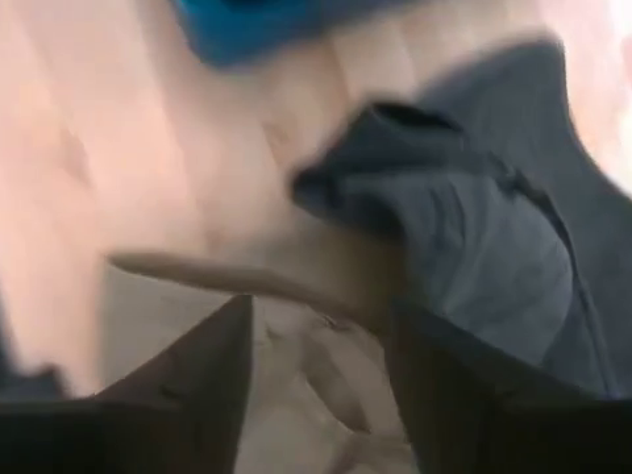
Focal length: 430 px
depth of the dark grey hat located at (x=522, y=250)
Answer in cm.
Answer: ~21 cm
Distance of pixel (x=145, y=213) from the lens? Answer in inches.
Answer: ~8 in
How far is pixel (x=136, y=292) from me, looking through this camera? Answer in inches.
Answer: ~8 in
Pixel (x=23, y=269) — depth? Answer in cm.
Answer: ~19 cm
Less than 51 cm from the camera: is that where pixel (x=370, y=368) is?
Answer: yes
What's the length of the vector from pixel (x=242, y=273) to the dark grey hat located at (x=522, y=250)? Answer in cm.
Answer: ~14 cm
